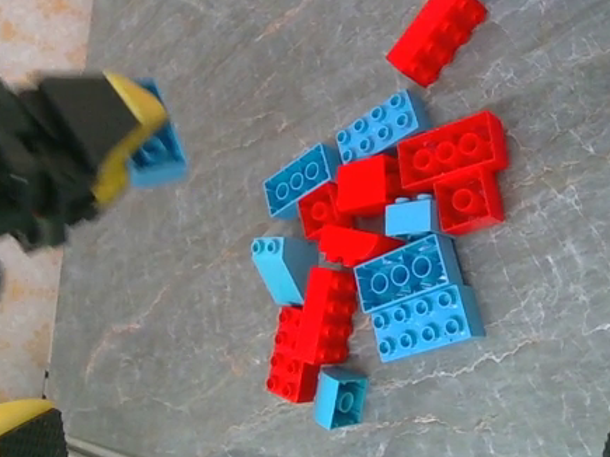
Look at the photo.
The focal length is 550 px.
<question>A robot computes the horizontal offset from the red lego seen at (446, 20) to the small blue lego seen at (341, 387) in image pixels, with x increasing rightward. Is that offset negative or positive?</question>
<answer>Negative</answer>
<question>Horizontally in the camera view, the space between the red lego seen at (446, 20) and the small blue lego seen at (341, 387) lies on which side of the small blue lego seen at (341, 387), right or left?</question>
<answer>Right</answer>
